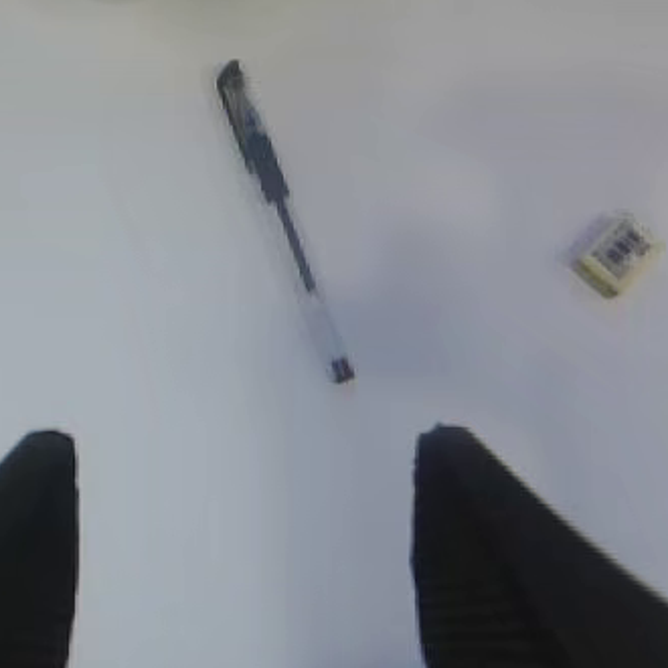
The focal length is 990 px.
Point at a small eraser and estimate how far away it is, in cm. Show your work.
Pixel: (614, 252)
Edges: (596, 237), (638, 275)
Size in the image = sqrt((638 - 596)^2 + (275 - 237)^2) = 57 px
Real size ≈ 2.3 cm
Depth = focal length * real size / size in the image = 990 * 2.3 / 57 = 39.9 cm
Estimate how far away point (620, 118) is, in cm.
45.7
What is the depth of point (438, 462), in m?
0.107
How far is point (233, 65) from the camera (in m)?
0.444
